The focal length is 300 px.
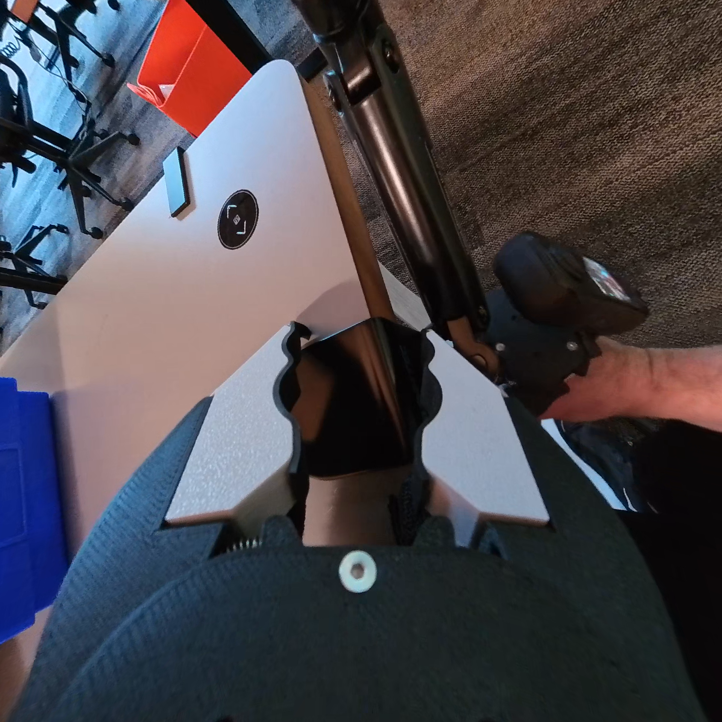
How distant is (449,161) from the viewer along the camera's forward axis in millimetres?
882

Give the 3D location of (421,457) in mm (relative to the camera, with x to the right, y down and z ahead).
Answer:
(14, 23, 73)

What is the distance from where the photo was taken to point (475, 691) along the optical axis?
3.8 cm

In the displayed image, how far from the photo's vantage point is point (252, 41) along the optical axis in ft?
3.30

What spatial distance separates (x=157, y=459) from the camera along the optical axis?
2.84 inches

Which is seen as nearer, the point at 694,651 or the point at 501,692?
the point at 501,692

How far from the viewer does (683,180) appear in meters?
0.64

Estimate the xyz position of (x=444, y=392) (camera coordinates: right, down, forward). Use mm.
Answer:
(26, 10, 93)

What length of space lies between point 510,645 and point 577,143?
1.02 metres

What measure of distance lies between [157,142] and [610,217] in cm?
215.0

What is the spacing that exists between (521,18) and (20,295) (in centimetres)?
394.6

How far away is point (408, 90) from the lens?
10.7cm

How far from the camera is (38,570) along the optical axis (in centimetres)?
24.2

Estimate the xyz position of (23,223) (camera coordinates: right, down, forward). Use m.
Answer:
(-3.078, -1.249, 2.760)

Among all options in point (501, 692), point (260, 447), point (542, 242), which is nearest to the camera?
point (501, 692)

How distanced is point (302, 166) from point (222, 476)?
6.03 inches

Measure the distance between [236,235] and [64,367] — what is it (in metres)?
0.25

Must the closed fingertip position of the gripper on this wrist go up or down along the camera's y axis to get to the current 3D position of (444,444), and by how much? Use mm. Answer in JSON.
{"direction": "down", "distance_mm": 36}

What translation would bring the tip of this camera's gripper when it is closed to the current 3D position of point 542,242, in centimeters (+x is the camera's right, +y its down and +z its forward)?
(8.1, -3.8, -1.5)

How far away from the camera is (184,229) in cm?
20.5

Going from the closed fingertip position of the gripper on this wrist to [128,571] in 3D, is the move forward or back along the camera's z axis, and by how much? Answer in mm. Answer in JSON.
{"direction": "back", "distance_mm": 99}

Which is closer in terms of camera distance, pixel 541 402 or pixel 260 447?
pixel 260 447

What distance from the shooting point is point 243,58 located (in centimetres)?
102.8

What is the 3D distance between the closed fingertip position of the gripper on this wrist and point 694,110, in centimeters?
98.9

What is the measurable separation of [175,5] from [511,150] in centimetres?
141.7

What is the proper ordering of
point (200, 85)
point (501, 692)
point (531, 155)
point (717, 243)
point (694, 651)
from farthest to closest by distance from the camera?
1. point (200, 85)
2. point (531, 155)
3. point (717, 243)
4. point (694, 651)
5. point (501, 692)

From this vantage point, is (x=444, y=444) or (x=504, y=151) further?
(x=504, y=151)
